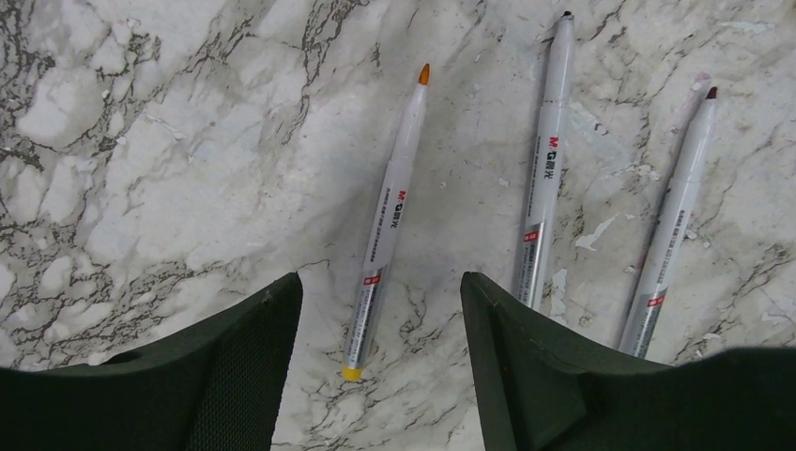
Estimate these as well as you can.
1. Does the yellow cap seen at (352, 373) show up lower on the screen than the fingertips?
Yes.
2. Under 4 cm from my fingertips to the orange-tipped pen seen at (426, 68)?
no
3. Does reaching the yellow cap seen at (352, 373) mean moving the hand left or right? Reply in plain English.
I'm going with left.
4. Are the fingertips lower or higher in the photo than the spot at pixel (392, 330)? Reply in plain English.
The fingertips are higher in the photo.
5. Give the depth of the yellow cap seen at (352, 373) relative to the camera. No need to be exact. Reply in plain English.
Roughly 18 cm from the viewpoint.
